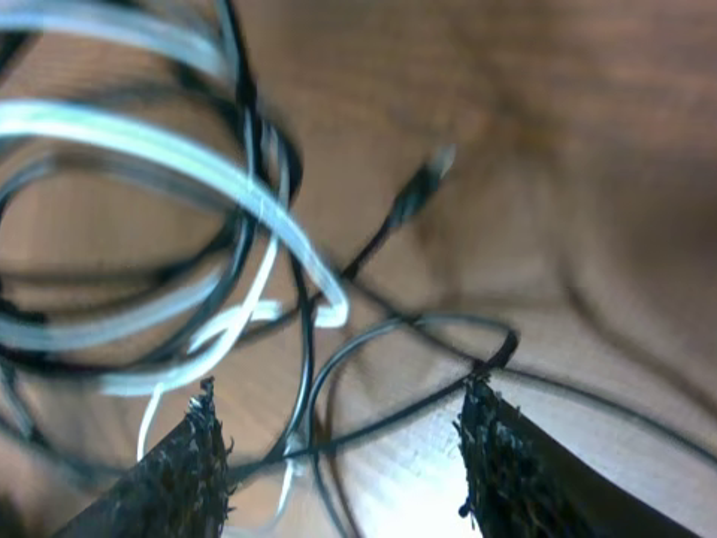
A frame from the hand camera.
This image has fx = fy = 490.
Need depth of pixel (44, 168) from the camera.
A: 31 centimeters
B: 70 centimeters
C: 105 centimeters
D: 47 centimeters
D: 47 centimeters

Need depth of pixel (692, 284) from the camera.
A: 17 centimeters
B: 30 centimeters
A: 17 centimeters

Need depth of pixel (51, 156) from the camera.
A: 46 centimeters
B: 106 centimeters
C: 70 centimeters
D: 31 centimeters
A: 46 centimeters

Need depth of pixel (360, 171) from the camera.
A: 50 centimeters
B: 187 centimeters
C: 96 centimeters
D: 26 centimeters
D: 26 centimeters

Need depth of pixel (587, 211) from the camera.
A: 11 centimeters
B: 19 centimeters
B: 19 centimeters

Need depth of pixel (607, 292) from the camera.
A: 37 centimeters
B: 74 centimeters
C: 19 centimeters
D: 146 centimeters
C: 19 centimeters

